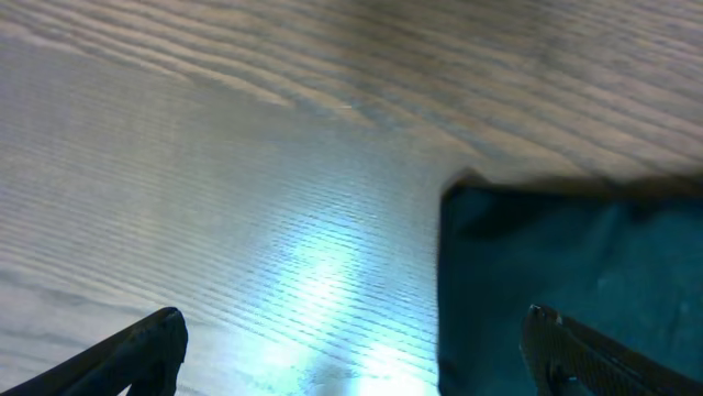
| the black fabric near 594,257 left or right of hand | right |
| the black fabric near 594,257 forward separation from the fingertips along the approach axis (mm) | 135 |
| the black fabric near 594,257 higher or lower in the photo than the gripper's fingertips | higher |
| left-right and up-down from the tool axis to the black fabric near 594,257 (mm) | 169 to the right, 75 down |
